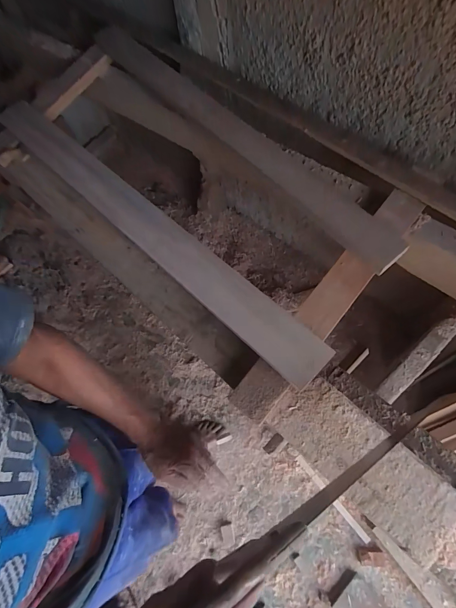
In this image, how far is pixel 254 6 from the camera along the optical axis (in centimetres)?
79.7

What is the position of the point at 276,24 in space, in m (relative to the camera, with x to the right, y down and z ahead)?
(0.120, -0.682, 0.781)

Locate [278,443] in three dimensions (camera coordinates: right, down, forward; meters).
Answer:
(0.127, 0.350, 0.743)

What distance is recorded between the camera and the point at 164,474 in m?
0.491

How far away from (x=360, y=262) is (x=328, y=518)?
38.28 inches

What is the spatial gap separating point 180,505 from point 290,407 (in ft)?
2.782

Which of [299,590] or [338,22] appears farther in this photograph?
[299,590]

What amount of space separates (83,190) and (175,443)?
2.257 ft

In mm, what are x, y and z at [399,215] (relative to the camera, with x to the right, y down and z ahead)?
(379, -194, 674)

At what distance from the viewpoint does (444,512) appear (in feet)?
1.612

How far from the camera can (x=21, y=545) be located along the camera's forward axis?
0.244m

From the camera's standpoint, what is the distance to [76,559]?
34.8 cm

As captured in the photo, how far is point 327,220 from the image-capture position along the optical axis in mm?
698

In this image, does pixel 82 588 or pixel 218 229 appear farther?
pixel 218 229

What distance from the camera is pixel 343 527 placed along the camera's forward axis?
1.044 m

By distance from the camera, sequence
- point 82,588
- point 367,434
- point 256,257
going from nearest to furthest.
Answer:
point 82,588, point 367,434, point 256,257

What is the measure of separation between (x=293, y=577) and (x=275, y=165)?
1.311 m

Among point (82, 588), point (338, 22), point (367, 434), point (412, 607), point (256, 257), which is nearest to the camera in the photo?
point (82, 588)

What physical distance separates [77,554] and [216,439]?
2.694 feet

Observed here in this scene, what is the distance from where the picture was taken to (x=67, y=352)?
0.437 meters

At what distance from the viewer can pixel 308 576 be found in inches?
39.37

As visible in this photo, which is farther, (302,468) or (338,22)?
(302,468)

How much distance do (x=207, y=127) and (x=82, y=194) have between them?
0.373 m
